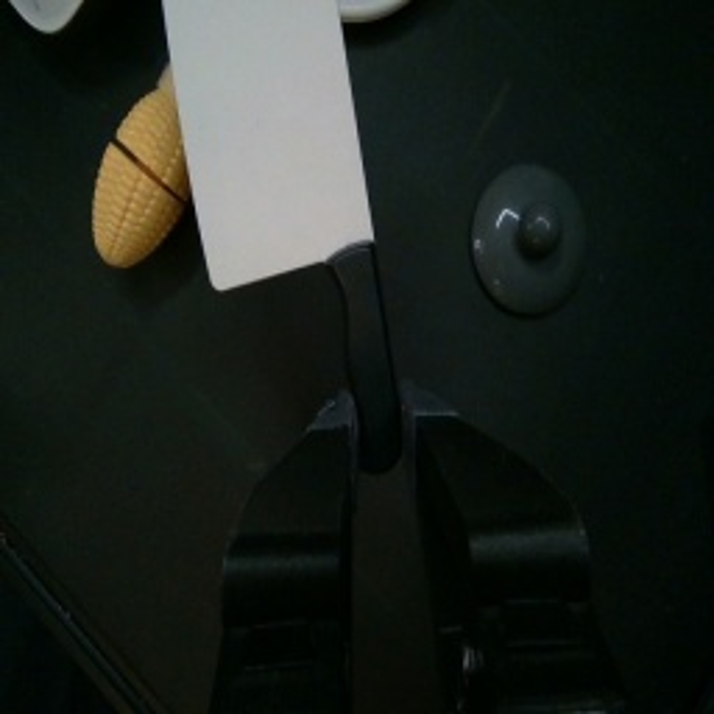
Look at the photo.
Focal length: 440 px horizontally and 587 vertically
**Question:** If you measured straight from the yellow corn cob at x=146, y=174 to pixel x=188, y=252 with a ruler, what would you get? Measure in cm. Return JSON.
**Answer:** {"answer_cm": 4}

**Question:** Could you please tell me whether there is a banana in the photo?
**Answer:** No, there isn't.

**Question:** Depth of pixel x=433, y=310 from the viewer? Measure in cm. Return JSON.
**Answer:** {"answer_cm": 22}

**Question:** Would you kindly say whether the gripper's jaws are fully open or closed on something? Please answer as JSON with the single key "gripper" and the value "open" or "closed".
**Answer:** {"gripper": "closed"}

**Question:** Depth comparison between the grey round lid at x=531, y=230 and pixel x=188, y=252: which is farther? Return JSON.
**Answer:** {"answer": "pixel x=188, y=252"}

**Question:** Kindly provide the distance between the grey round lid at x=531, y=230 and pixel x=695, y=32. Measure in cm. Return JSON.
**Answer:** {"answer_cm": 12}

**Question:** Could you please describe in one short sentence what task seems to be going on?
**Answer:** The gripper seems to be handling a toy cleaver by its handle, perhaps to move it or to cut the toy corn.

